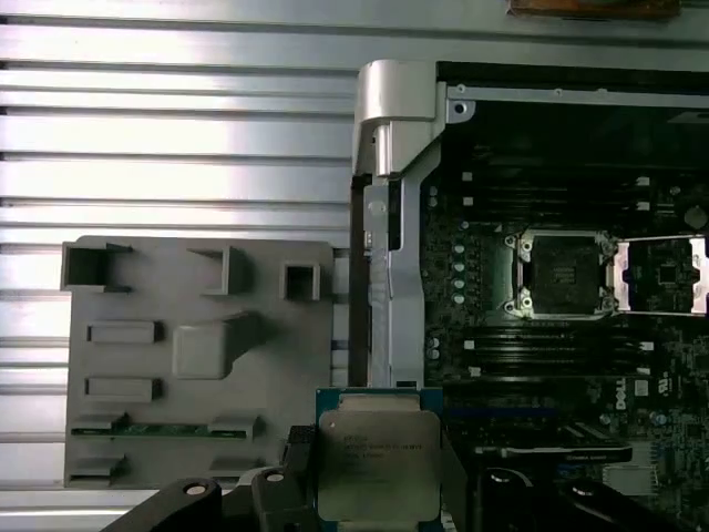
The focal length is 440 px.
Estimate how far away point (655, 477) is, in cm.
36.3
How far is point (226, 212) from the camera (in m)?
0.382
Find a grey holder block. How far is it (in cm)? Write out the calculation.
Pixel: (207, 346)
Endpoints: (212, 322), (223, 378)
Apparent span = √((223 - 212)² + (378 - 322)²) = 57 px
Actual span ≈ 3.1 cm
Distance = focal length × actual span / apparent span = 440 × 3.1 / 57 = 23.9 cm
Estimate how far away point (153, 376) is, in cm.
36.5
